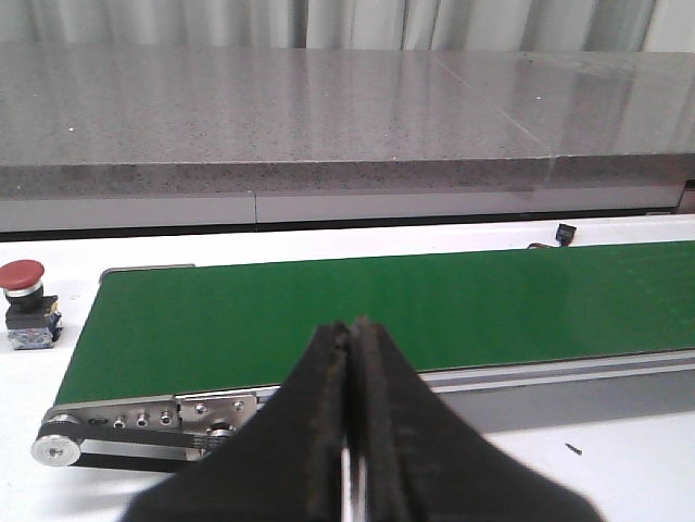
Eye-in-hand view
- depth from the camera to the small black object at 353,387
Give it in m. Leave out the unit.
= 0.107
